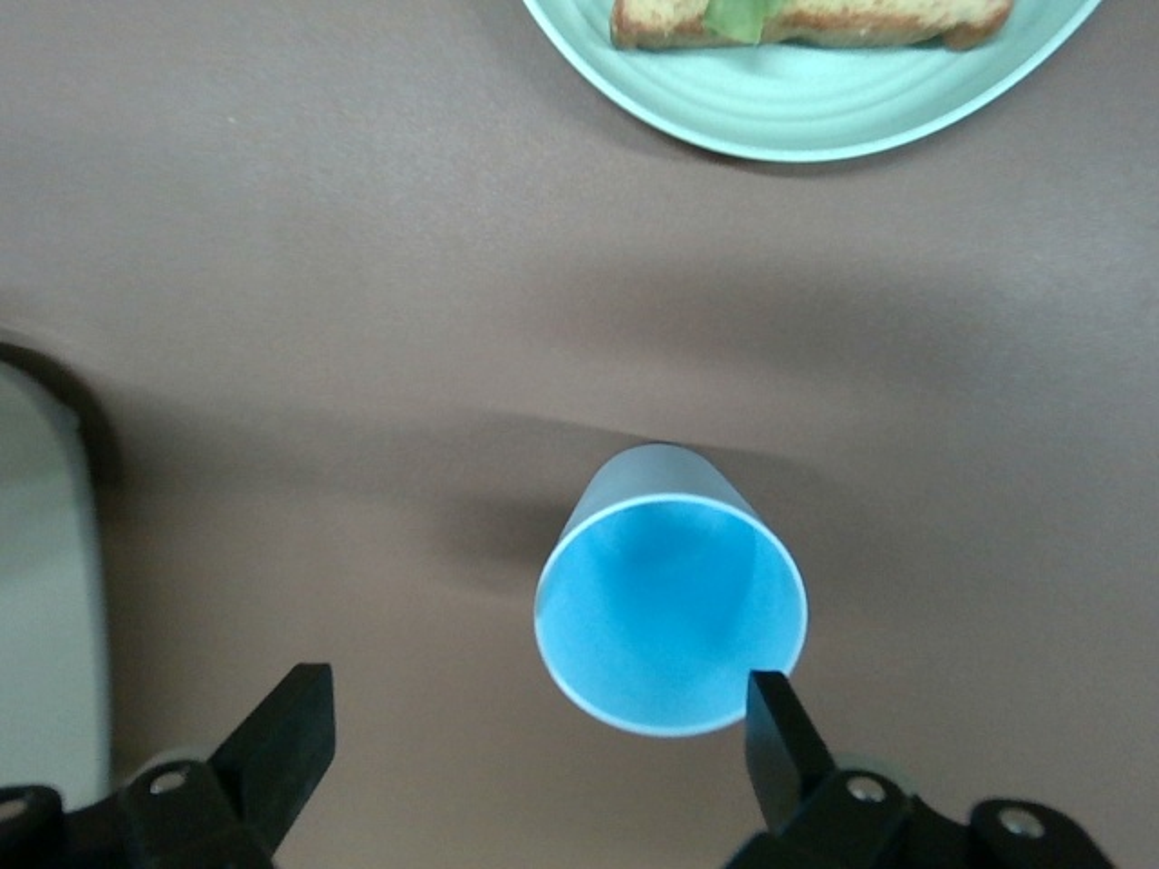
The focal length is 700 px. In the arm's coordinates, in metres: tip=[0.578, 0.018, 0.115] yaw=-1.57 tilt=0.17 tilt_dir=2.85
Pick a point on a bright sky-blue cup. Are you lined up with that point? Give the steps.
Bright sky-blue cup: pixel (645, 571)
Spot straight below the gripper: (558, 611)
Offset right in the picture ≈ 0.028 m
Offset up in the picture ≈ -0.020 m (measured parallel to the ground, though from here the point appears above the landing spot)
Picture right, in the arm's axes = (cos(yaw), sin(yaw)) = (cos(-1.57), sin(-1.57)) = (0.001, -1.000)
Picture up, in the arm's axes = (-sin(yaw), cos(yaw)) = (1.000, 0.001)
Move = offset right × picture right + offset up × picture up = 0.028 × (0.001, -1.000) + (-0.020) × (1.000, 0.001) = (-0.020, -0.028) m
New position = tip + move = (0.578, 0.018) + (-0.020, -0.028) = (0.558, -0.010) m
Length of the move = √((-0.020)² + (-0.028)²) = 0.034 m
Lined up (within 0.02 m)? 0.034 ≥ 0.02, so no
